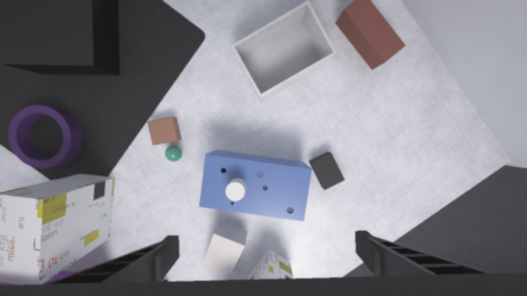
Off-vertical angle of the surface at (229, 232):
0 deg
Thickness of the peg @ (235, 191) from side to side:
24 millimeters
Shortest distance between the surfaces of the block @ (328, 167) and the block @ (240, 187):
8 millimeters
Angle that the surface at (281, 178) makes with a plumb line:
90 deg
